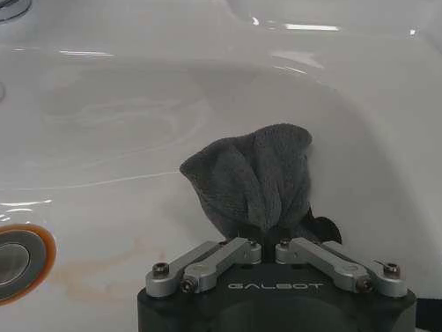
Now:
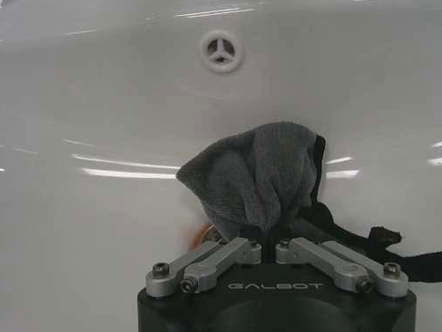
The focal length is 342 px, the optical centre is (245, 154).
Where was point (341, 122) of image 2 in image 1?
[103, 148]
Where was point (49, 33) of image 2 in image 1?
out of view
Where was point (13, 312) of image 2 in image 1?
out of view
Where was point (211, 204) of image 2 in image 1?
moved
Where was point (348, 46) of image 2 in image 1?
[97, 89]
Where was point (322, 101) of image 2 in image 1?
[84, 131]
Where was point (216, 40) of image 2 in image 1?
out of view
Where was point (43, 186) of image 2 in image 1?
out of view
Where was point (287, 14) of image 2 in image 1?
[40, 59]
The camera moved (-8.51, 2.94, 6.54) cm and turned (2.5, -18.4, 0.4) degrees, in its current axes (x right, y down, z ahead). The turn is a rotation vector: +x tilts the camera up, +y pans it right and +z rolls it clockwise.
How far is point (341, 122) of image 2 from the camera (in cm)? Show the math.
In image 1: (103, 148)
Lens distortion: small
Without the rotation = (103, 148) rotated by (-2.5, 18.4, -0.4) degrees = (220, 163)
Parallax in x = 220 - 341 = -121 px
Pixels from centre = 220 - 245 = -25 px
Depth = (focal length · move right - pixels from centre · move ahead) / parallax = (342 · (-8.51) - (-25) · 6.54) / (-121) = (-2910.42 - (-163.5)) / (-121) = -2746.92 / (-121) = 22.7 cm
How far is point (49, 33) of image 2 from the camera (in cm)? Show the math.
In image 1: out of view, so can't triangulate
Estimated depth ≈ 23.2 cm
